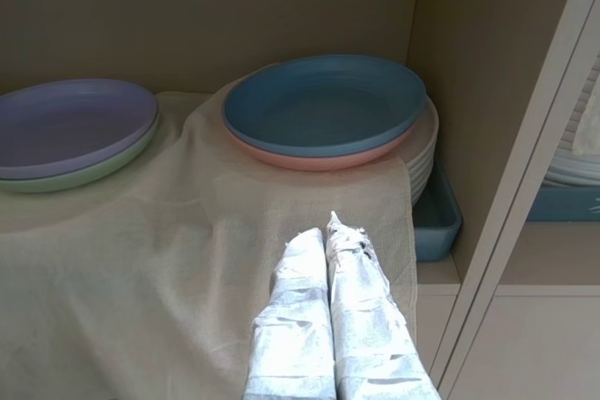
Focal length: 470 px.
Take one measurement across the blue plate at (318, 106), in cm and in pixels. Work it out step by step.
Physical size ≈ 18.9 cm
Edges: (224, 106), (423, 106)
Apparent size = 423 − 224 = 199 px
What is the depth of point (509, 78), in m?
0.330
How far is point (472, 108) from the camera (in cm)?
39.8
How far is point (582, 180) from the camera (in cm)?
46.9
